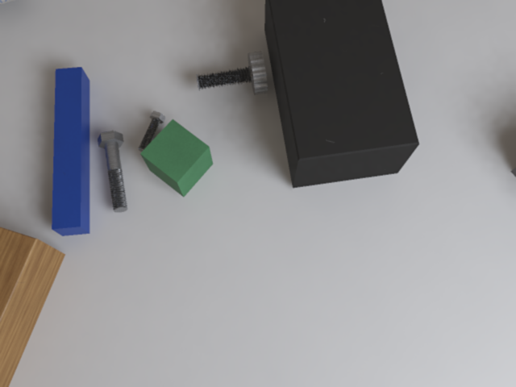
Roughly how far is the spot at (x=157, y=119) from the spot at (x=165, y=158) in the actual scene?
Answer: 3.9 centimeters.
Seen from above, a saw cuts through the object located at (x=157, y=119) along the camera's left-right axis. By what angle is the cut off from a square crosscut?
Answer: 21 degrees.
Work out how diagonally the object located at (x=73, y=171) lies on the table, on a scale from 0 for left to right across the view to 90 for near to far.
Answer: 85 degrees.
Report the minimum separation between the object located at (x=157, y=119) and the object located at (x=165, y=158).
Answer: 0.8 centimeters.
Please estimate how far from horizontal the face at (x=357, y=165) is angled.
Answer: 90 degrees.
